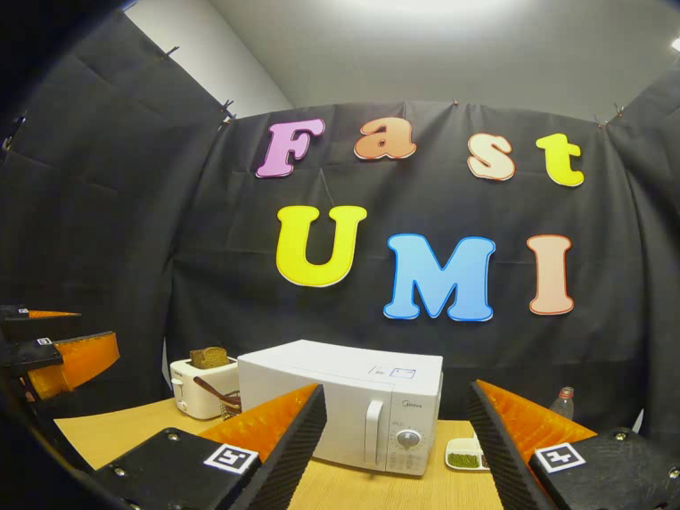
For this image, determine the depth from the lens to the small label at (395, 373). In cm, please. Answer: 49.5
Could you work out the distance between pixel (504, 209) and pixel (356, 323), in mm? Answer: 680
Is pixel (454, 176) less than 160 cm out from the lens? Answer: Yes
